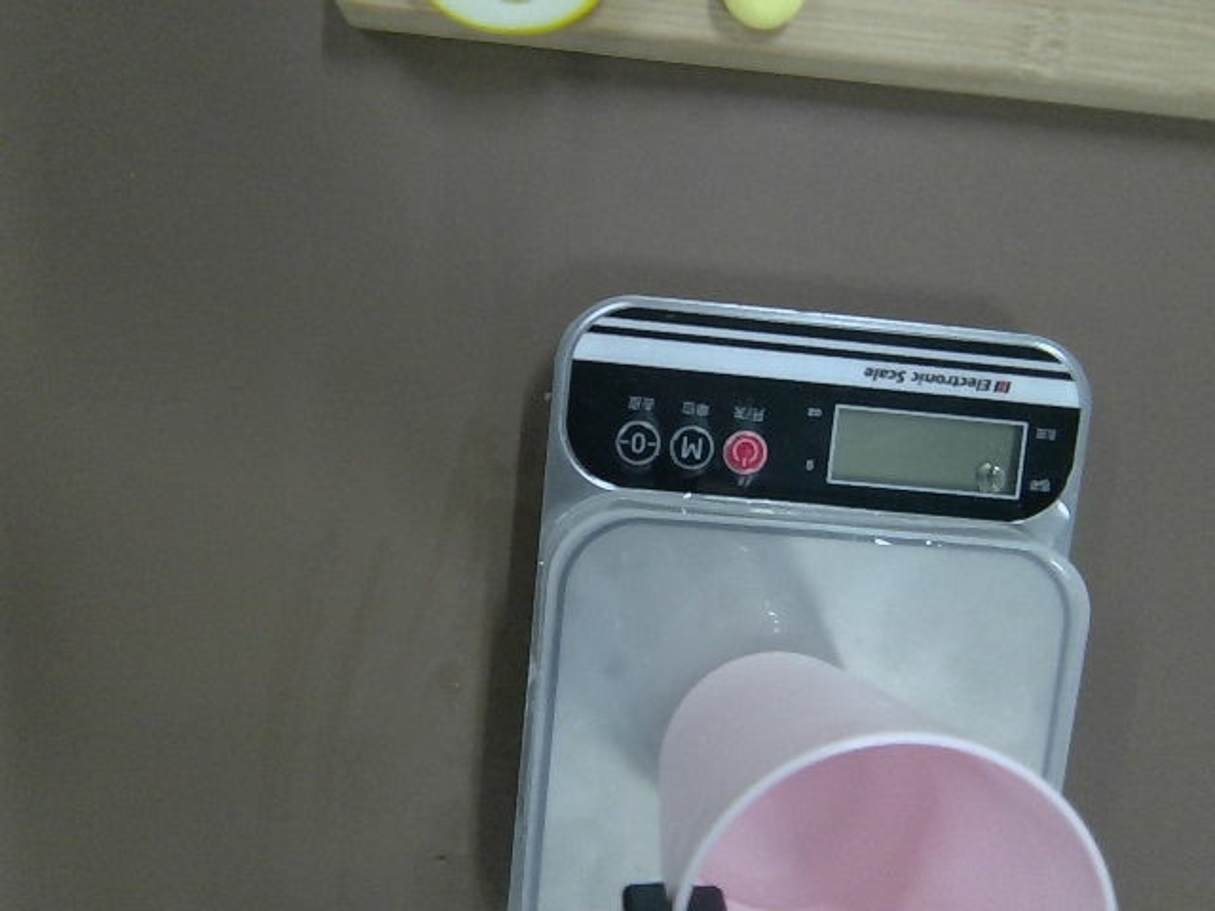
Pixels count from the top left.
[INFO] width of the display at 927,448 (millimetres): 21
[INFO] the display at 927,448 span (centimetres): 5
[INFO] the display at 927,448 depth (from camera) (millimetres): 241
